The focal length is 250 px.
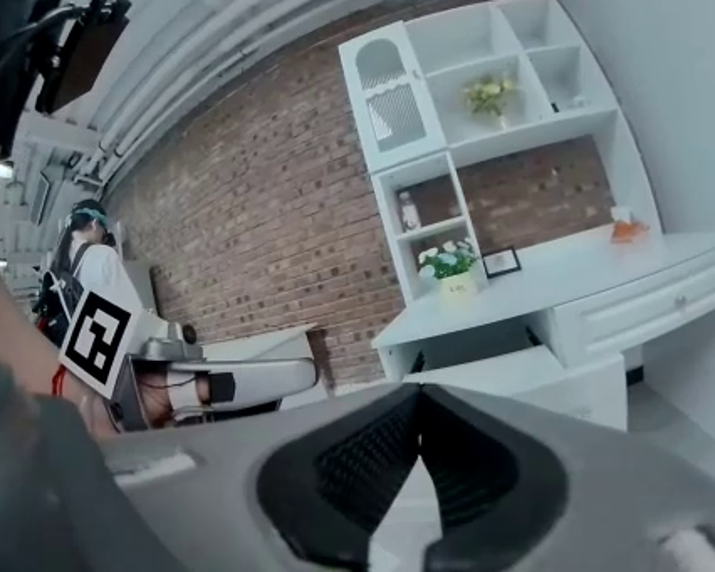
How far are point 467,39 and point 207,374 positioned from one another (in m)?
1.48

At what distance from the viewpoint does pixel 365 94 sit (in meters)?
0.84

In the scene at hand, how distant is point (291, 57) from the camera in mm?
1310

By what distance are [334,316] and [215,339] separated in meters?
1.00

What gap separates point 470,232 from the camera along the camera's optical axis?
2.523 feet

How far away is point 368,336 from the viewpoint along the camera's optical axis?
132.0 cm

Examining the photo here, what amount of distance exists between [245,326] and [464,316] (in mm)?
1467

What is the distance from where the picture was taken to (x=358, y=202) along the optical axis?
124.5cm

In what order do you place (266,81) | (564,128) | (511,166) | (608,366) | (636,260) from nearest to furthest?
(608,366), (636,260), (564,128), (511,166), (266,81)

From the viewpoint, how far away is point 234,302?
1652 mm

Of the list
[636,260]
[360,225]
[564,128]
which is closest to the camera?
[636,260]

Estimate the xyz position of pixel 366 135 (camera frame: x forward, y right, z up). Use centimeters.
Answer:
(85.5, 1.4, 56.0)

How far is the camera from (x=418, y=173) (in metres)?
0.92

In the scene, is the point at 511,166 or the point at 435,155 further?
the point at 511,166

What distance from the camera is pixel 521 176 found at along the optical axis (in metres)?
0.93

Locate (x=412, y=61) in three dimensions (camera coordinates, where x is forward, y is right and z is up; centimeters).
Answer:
(74.6, 16.5, 86.7)

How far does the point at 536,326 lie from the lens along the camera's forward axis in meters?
0.57

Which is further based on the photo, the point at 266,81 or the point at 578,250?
the point at 266,81

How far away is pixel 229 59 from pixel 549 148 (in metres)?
2.06

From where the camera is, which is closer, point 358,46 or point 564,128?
point 564,128

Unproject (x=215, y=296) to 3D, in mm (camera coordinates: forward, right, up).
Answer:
(1716, -970, -81)

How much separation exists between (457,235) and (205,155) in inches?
71.00

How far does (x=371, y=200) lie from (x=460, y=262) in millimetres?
683
